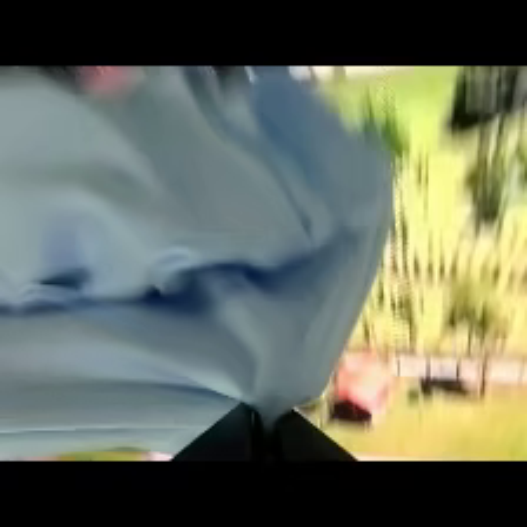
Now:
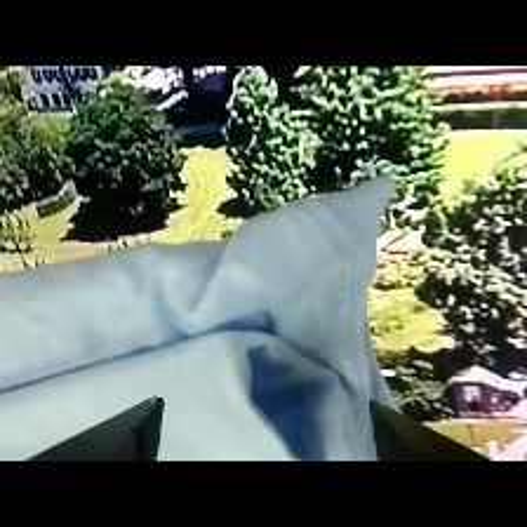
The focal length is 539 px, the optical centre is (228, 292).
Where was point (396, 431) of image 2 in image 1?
on the gripper
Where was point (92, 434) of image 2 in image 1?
on the gripper
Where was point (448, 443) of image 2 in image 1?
on the gripper
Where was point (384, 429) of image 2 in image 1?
on the gripper
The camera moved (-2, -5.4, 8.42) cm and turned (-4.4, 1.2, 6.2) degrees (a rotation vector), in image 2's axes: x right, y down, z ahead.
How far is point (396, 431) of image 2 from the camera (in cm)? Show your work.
Same point in image 1: it moves with the camera, so can't triangulate
Depth ≈ 16.3 cm
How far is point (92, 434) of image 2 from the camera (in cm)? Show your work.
Same point in image 1: it moves with the camera, so can't triangulate
Depth ≈ 15.6 cm
